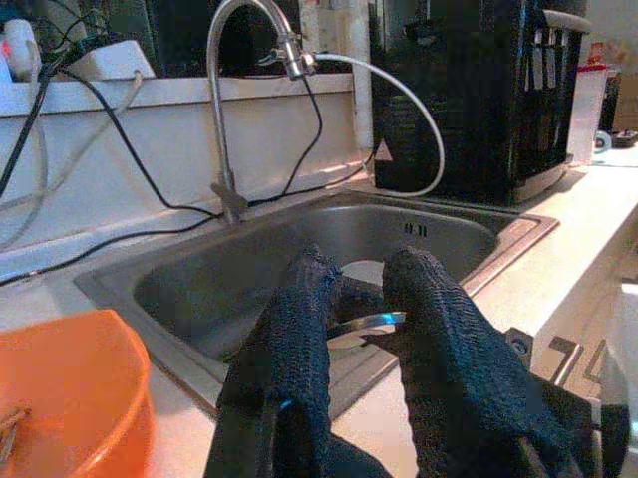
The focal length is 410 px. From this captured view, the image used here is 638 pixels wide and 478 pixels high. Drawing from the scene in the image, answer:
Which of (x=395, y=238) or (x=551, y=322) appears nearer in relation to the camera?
(x=551, y=322)

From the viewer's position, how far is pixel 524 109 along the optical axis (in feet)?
2.084

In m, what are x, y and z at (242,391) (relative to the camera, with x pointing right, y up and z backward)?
(-0.013, -0.025, -0.064)

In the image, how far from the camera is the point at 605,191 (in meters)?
0.706

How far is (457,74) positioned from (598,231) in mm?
317

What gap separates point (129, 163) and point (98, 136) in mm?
55

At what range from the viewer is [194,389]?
0.969ft

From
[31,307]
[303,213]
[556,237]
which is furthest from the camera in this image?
[303,213]

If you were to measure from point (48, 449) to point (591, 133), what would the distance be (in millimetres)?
1023

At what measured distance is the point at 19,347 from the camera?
0.270m

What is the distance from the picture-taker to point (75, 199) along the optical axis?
0.547 metres

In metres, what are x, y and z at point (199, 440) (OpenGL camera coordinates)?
(-0.078, -0.127, -0.253)

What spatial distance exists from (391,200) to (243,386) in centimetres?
71.2

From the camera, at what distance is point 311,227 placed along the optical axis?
73.6 cm

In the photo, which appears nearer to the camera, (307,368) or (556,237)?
(307,368)

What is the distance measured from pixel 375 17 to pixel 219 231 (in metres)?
0.471

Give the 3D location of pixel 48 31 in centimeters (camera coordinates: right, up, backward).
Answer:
(-34.7, 26.1, -50.8)

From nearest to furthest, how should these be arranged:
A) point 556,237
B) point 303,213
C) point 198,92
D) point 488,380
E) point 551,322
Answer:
point 488,380 < point 551,322 < point 556,237 < point 198,92 < point 303,213

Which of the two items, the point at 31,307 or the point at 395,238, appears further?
the point at 395,238

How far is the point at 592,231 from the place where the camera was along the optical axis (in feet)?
1.779

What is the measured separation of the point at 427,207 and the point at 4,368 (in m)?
0.605

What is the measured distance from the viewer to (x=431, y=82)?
685 mm

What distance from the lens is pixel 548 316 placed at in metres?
0.355
